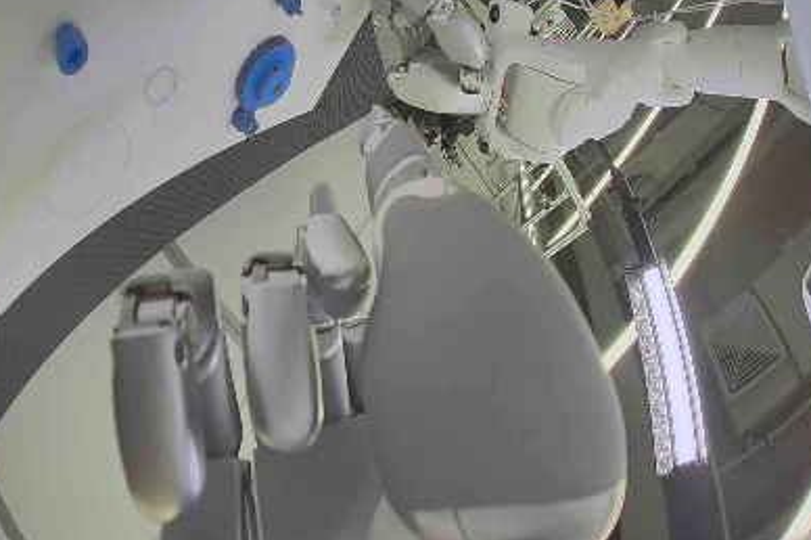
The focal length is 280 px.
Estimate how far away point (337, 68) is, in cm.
36.8
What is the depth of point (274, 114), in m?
0.310
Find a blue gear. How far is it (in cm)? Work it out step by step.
Location: (264, 76)
Edge pixels: (249, 109), (284, 38)
Apparent size = sqrt((284 - 249)^2 + (109 - 38)^2) = 79 px
True size ≈ 6.0 cm
Distance from the camera = focal length * true size / apparent size = 280 * 6.0 / 79 = 21.3 cm
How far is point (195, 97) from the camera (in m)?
0.171
